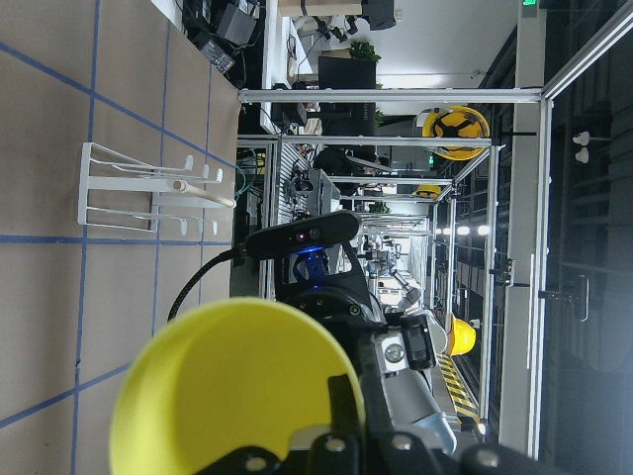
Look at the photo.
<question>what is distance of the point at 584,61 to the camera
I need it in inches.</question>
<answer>About 39.3 inches.</answer>
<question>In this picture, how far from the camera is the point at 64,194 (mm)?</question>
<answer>About 687 millimeters from the camera.</answer>
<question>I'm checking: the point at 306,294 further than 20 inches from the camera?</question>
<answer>No.</answer>
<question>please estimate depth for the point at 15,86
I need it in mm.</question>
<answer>About 586 millimeters from the camera.</answer>
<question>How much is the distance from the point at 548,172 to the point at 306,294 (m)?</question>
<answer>My estimate is 1.239 meters.</answer>
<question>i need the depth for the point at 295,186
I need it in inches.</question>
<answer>The depth is 90.9 inches.</answer>
